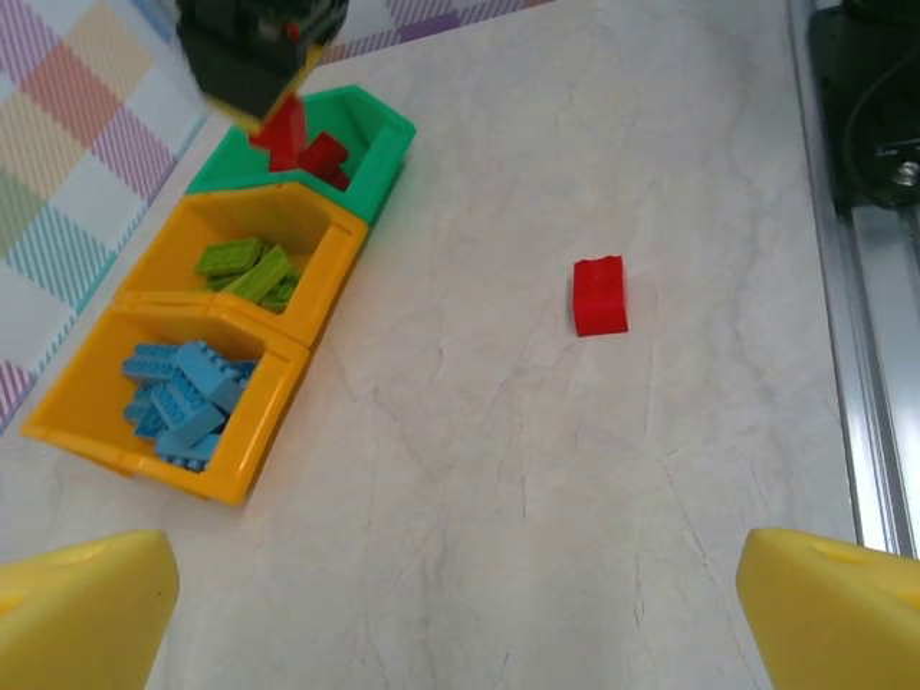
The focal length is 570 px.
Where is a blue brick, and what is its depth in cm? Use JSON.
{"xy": [190, 416], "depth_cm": 38.6}
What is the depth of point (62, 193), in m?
0.654
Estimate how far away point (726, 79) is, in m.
0.443
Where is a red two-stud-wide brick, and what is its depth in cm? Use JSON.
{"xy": [598, 283], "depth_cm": 35.7}
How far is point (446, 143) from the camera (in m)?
0.538
